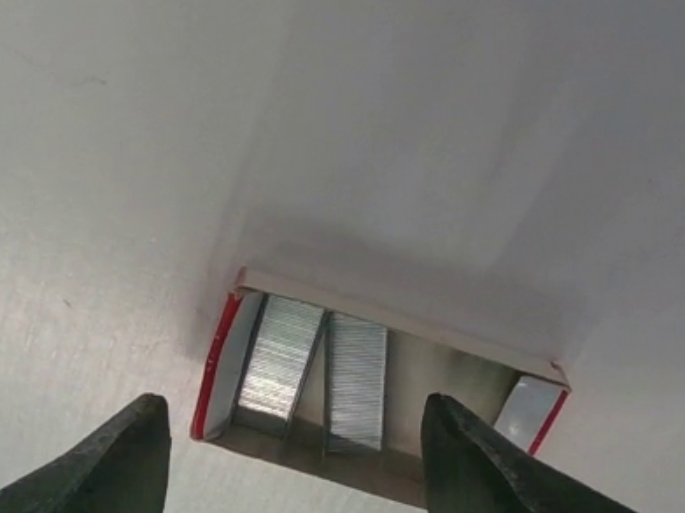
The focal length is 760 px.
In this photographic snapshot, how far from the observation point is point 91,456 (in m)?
0.10

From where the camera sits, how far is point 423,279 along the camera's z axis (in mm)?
150

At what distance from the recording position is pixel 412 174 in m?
0.14

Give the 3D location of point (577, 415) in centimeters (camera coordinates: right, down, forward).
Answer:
(4.9, 3.4, 15.9)

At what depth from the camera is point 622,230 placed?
0.14 meters

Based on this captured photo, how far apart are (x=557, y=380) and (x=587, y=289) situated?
19 millimetres

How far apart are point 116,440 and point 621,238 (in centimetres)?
9.8

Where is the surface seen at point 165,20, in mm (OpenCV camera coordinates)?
(-31, -41, 135)

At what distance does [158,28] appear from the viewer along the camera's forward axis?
0.14 m

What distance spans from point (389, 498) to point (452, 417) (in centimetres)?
4.7

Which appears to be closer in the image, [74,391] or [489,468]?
[489,468]

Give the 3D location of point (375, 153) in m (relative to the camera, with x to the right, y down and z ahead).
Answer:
(0.006, -0.019, 0.141)

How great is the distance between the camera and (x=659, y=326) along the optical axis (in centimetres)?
15.1

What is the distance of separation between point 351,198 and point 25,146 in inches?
2.50

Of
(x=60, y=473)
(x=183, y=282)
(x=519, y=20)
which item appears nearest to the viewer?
(x=60, y=473)

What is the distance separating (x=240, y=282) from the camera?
150 mm

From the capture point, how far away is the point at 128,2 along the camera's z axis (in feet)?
0.44

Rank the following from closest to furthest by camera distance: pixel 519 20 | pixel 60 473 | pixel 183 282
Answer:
pixel 60 473, pixel 519 20, pixel 183 282

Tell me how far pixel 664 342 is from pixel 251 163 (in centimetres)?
8.9

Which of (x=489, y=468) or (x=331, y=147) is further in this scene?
(x=331, y=147)

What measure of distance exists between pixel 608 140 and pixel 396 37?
0.04 meters

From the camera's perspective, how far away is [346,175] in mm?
143

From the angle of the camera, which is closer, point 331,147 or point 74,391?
point 331,147
